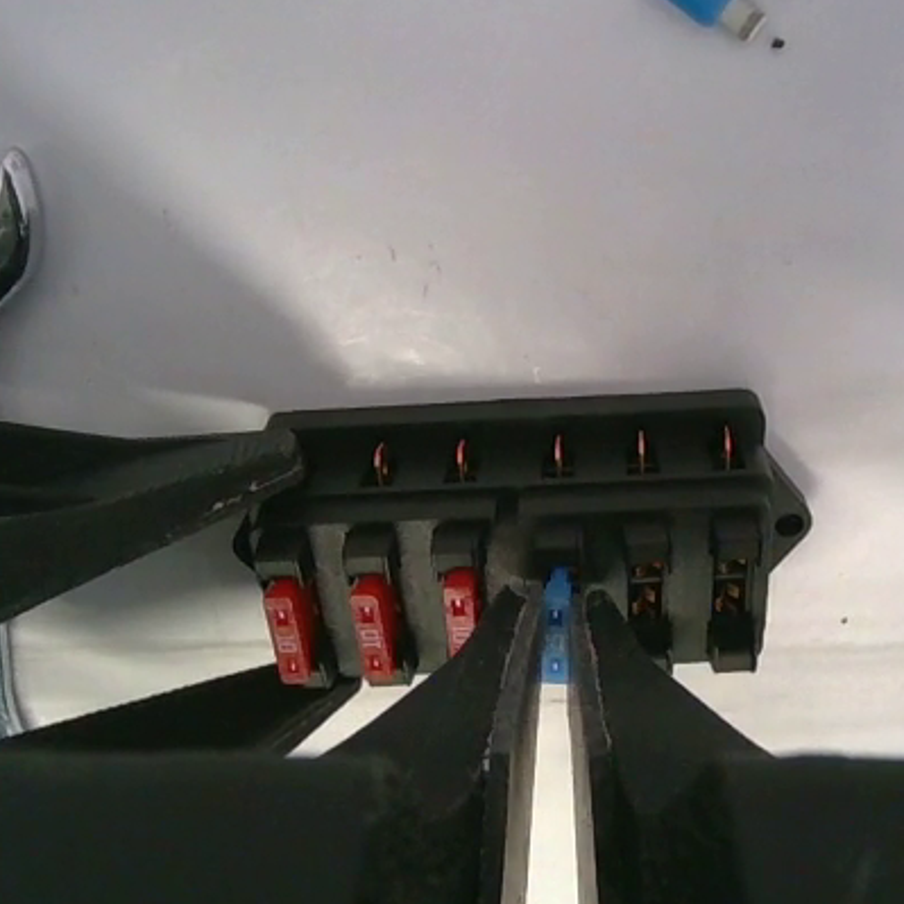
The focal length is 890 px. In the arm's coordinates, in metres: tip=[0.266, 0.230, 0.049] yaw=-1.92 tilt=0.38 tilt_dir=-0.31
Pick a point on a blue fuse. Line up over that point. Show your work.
Blue fuse: at (560, 590)
Spot straight below the gripper: (537, 605)
Error right in the image ≈ 0.004 m
Error up in the image ≈ 0.001 m
Image right, in the arm's axes = (cos(yaw), sin(yaw)) = (cos(-1.92), sin(-1.92)) = (-0.342, -0.940)
Image up, in the arm's axes = (-sin(yaw), cos(yaw)) = (0.940, -0.342)
Move = error right · image right + error up · image up = 0.004 · (-0.342, -0.940) + 0.001 · (0.940, -0.342) = (0.000, -0.004) m
Goal = tip + move = (0.266, 0.230) + (0.000, -0.004) = (0.266, 0.226) m
Length of the move = √(0.000² + (-0.004)²) = 0.004 m
Lined up already (within 0.02 m)? 0.004 < 0.02, so yes
